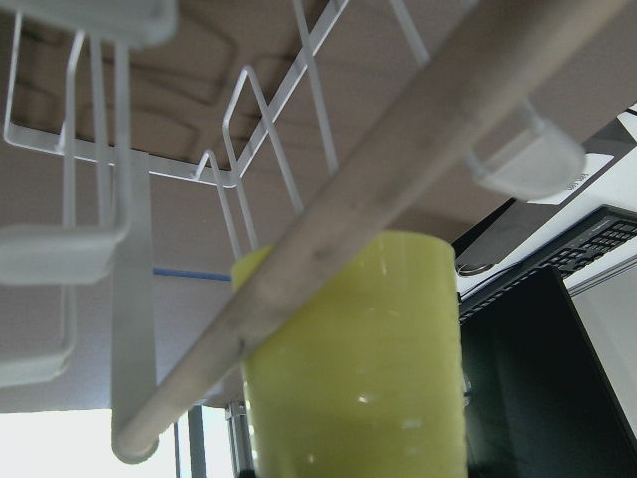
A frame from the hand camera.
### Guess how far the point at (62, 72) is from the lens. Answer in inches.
9.1

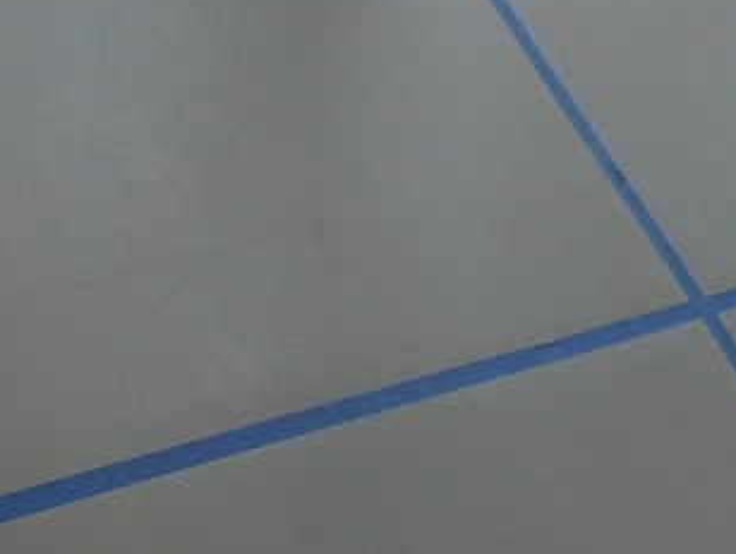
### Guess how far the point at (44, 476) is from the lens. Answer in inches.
15.3

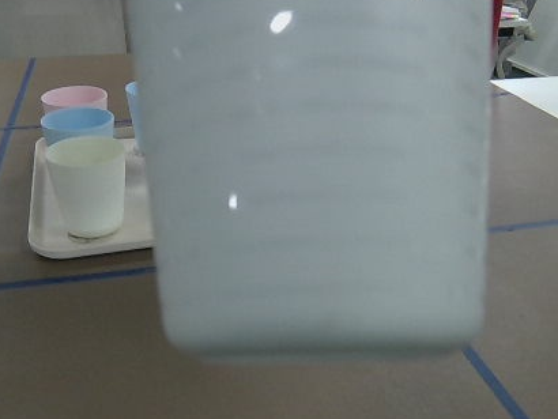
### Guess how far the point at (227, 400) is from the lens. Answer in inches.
17.1

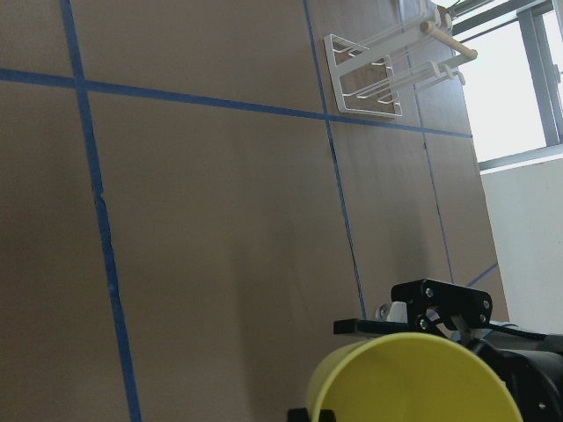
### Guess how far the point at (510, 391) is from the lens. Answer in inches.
10.5

